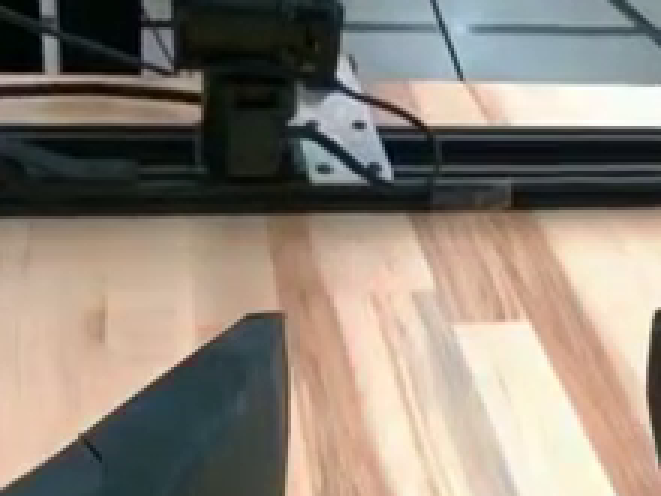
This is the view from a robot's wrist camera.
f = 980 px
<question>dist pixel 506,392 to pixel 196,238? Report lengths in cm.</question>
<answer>19.7 cm</answer>
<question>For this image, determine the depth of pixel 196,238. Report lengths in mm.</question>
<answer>559 mm</answer>
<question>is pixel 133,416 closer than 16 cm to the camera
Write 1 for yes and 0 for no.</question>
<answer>1</answer>
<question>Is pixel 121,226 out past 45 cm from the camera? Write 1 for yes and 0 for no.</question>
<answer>1</answer>
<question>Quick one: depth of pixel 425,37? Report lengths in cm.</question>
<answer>307.9 cm</answer>
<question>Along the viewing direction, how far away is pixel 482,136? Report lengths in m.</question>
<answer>0.653 m</answer>
